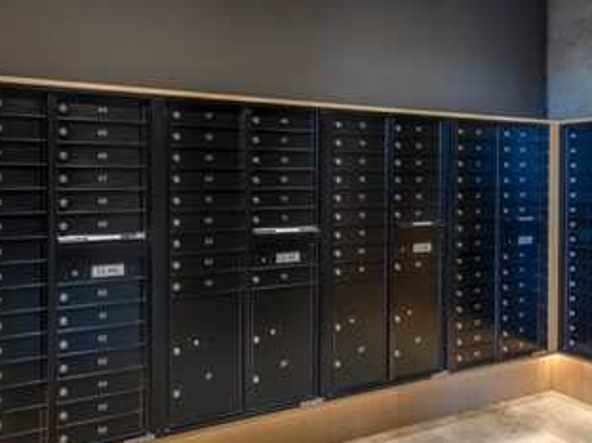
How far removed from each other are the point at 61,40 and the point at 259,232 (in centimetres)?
119

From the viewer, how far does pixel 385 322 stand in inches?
104

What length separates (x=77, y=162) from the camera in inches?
72.8

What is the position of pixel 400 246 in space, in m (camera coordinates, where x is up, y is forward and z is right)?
(-0.12, 2.67, 0.50)

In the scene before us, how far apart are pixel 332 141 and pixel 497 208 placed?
113 cm

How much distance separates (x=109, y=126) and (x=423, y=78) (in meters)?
2.06

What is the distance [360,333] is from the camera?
258cm

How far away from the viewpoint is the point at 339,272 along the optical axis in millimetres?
2499

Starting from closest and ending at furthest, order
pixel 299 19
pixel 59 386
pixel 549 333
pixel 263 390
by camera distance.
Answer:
pixel 59 386 → pixel 263 390 → pixel 299 19 → pixel 549 333

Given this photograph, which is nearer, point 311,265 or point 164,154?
point 164,154

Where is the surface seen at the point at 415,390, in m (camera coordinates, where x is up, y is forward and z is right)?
(-0.87, 2.84, 0.61)

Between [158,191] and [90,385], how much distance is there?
757 millimetres

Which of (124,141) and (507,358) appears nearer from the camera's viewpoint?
(124,141)

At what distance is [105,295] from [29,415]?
0.48 metres

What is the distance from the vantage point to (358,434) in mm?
2677

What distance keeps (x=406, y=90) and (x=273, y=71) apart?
0.91 m

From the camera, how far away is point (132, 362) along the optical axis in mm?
1992

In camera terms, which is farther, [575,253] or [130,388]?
[575,253]

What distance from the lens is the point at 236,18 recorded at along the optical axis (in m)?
2.60

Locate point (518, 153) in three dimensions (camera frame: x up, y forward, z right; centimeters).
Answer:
(39, 308, 124)

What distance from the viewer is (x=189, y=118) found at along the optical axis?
2058 millimetres

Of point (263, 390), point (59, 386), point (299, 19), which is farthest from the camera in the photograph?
point (299, 19)

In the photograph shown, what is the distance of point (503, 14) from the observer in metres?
3.55
